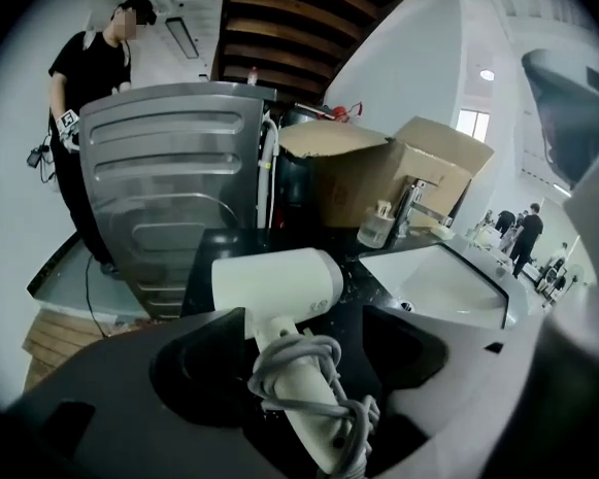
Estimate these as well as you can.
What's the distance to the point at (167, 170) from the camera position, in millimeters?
288 mm
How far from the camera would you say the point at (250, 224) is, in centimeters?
43.4 cm
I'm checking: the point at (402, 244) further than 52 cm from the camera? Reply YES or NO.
NO
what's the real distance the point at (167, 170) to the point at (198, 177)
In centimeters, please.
8.0 cm
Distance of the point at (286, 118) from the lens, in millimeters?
1141 mm
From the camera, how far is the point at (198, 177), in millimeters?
325 mm
